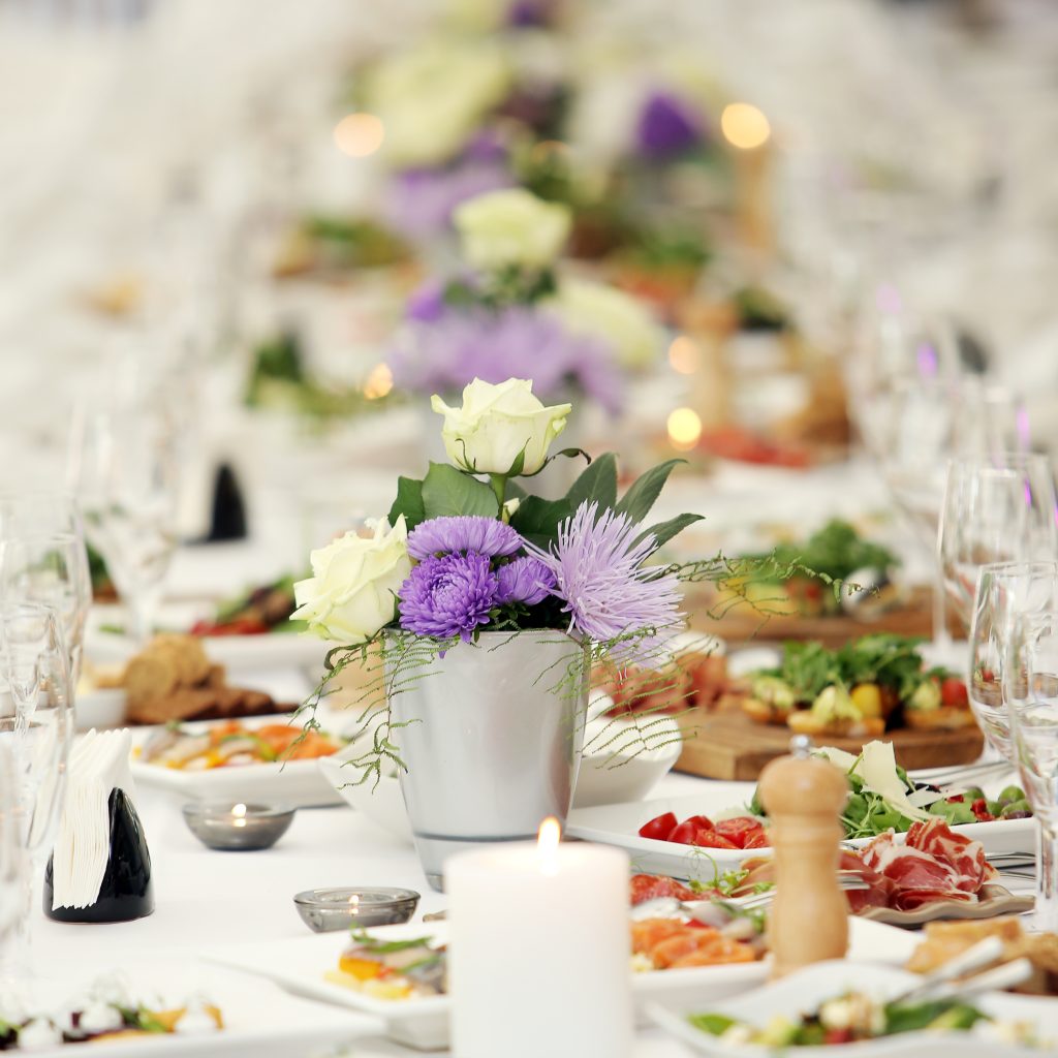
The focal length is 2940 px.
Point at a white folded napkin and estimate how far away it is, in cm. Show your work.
Location: (88, 817)
Edge pixels: (69, 906), (106, 733)
Apparent size = √((106 - 69)² + (906 - 733)²) = 177 px
Actual size ≈ 10.2 cm
Depth = focal length · actual size / apparent size = 2940 · 10.2 / 177 = 169.4 cm
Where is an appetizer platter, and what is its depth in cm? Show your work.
Location: (434, 1009)
Edge pixels: (207, 957), (910, 952)
Apparent size = √((910 - 207)² + (957 - 952)²) = 703 px
Actual size ≈ 35.3 cm
Depth = focal length · actual size / apparent size = 2940 · 35.3 / 703 = 147.6 cm
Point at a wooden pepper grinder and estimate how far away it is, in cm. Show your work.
Location: (804, 858)
Edge pixels: (802, 736), (806, 964)
Apparent size = √((806 - 802)² + (964 - 736)²) = 228 px
Actual size ≈ 11.3 cm
Depth = focal length · actual size / apparent size = 2940 · 11.3 / 228 = 145.7 cm
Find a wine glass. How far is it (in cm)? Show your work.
Location: (936, 442)
Edge pixels: (934, 636), (960, 379)
Apparent size = √((960 - 934)² + (636 - 379)²) = 258 px
Actual size ≈ 21.5 cm
Depth = focal length · actual size / apparent size = 2940 · 21.5 / 258 = 245.0 cm
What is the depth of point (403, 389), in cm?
314.6
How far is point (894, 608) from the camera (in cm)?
255.9
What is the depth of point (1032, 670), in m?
1.57
